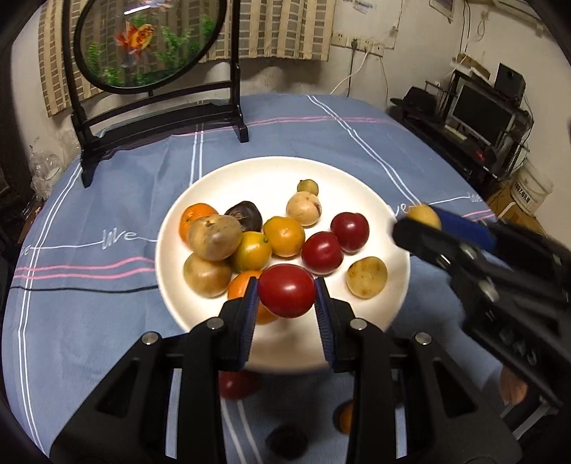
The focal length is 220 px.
> Which is it in the photo: is the black stand near <134, 134> to the left or to the right of the dark fruit near <244, 211>?
Left.
> In the wrist camera image, does the white plate near <286, 343> need to be moved right or left to be at the black stand near <134, 134>?
Left.
> is the black stand near <134, 134> left or right of the red fruit near <286, 287> in this picture?
Left.
> In this photo, would you say the red fruit near <286, 287> is down or up from the black stand near <134, 134>?
Down.
> Is the white plate near <286, 343> down or up from the dark fruit near <244, 211> as it appears in the image?
Down.
> Is the red fruit near <286, 287> wider than 40 mm across? Write 1 for yes and 0 for no.
0
> The black stand near <134, 134> is the goal; which way does the white plate near <286, 343> move relative to the camera: farther or closer?
Farther.
